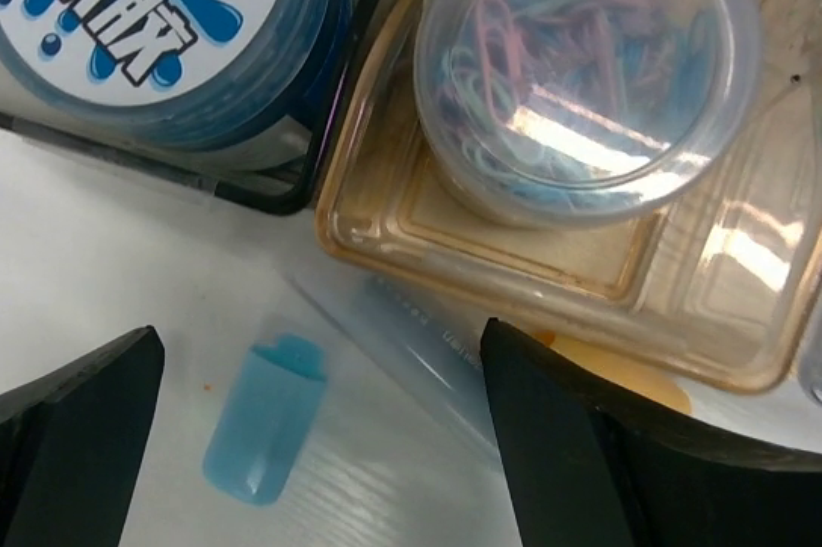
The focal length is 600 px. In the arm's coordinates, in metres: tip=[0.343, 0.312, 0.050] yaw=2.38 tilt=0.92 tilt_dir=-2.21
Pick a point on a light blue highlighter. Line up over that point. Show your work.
Light blue highlighter: pixel (269, 411)
Where the gripper would land: (336, 331)
Error right in the picture ~ -0.016 m
Error up in the picture ~ -0.019 m
Picture right, in the arm's axes = (cos(yaw), sin(yaw)) = (cos(2.38), sin(2.38)) = (-0.724, 0.690)
Picture up, in the arm's axes = (-sin(yaw), cos(yaw)) = (-0.690, -0.724)
Move = error right * picture right + error up * picture up = -0.016 * (-0.724, 0.690) + (-0.019) * (-0.690, -0.724) = (0.025, 0.003) m
Goal = tip + move = (0.343, 0.312) + (0.025, 0.003) = (0.368, 0.315) m
Length of the move = sqrt(0.025**2 + 0.003**2) = 0.025 m
Already lined up (within 0.02 m)? 0.025 >= 0.02, so no
